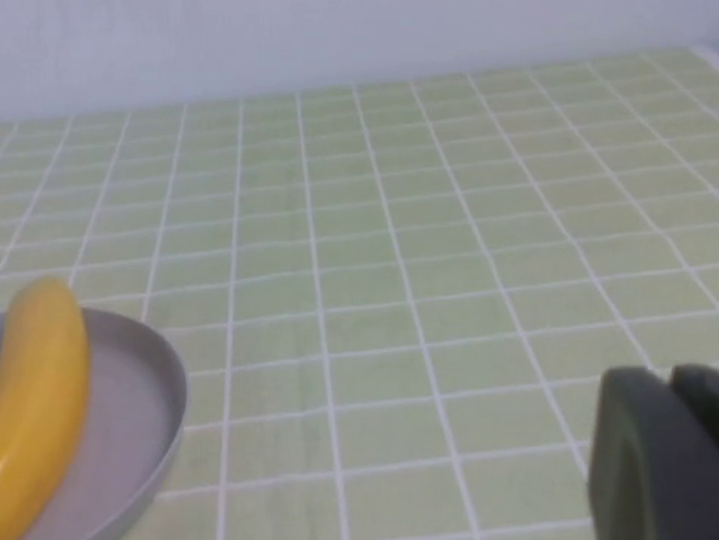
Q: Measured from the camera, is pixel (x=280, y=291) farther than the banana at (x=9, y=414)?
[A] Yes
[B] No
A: [A] Yes
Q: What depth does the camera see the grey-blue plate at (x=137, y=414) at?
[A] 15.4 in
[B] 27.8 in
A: [A] 15.4 in
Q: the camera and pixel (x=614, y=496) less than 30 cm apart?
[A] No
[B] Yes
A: [B] Yes
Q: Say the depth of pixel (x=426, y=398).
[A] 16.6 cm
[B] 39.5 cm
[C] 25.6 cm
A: [B] 39.5 cm
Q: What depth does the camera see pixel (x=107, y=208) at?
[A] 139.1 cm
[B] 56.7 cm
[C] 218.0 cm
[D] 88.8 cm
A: [B] 56.7 cm
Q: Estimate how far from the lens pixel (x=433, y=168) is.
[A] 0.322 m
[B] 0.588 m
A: [B] 0.588 m
